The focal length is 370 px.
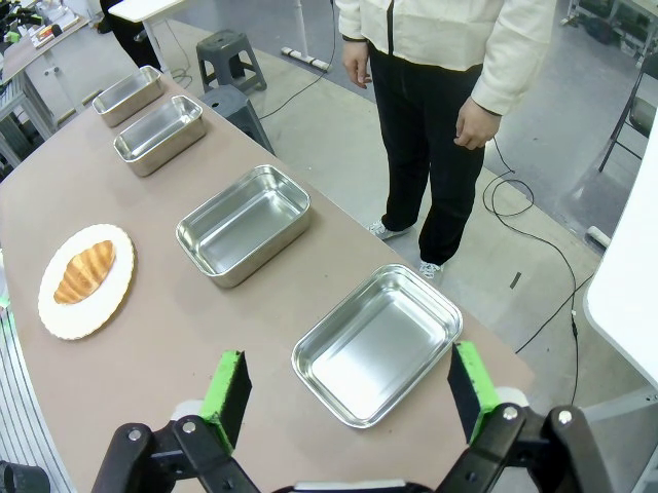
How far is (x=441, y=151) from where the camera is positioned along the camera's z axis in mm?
914

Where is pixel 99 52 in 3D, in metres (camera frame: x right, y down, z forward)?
(-2.641, -2.312, 3.217)

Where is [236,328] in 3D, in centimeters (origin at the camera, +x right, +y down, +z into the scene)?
(-12.6, 10.0, 48.7)

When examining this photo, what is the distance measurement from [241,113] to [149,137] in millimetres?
853

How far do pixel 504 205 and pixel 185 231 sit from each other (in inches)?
60.06

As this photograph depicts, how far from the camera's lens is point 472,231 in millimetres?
1562

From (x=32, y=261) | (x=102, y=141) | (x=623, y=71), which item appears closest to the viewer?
(x=32, y=261)

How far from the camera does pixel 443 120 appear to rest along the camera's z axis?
2.684 ft

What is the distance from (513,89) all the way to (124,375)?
79.6cm

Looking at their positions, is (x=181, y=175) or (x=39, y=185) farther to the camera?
(x=39, y=185)

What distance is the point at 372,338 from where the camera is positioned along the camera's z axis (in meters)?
0.46

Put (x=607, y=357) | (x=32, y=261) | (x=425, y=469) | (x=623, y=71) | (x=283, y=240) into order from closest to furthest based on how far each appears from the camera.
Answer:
(x=425, y=469), (x=283, y=240), (x=32, y=261), (x=607, y=357), (x=623, y=71)

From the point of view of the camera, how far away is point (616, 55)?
2426mm

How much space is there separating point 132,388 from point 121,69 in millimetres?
3545

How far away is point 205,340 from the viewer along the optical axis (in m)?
0.48

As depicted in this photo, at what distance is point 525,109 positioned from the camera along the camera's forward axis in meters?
2.01

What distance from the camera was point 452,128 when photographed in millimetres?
828

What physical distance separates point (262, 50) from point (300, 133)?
1.15 meters

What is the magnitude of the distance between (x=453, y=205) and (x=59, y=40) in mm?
2133

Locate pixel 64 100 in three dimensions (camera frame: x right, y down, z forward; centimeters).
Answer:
(-264.2, -153.7, 278.9)

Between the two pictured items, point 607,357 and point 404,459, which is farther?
point 607,357

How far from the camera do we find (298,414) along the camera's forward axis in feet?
1.38

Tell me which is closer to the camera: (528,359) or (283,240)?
(283,240)
